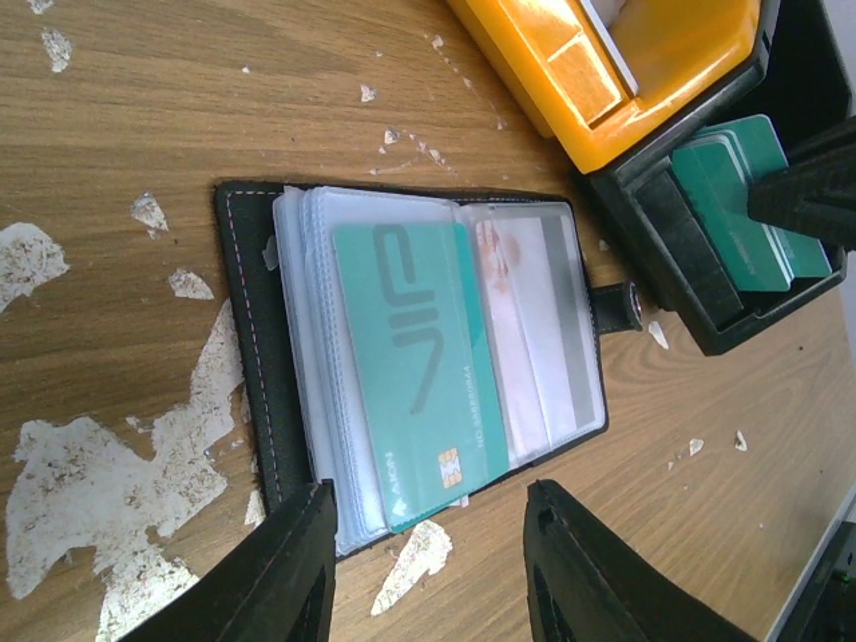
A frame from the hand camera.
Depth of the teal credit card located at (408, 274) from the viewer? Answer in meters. 0.157 meters
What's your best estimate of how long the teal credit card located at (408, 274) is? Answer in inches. 3.3 inches
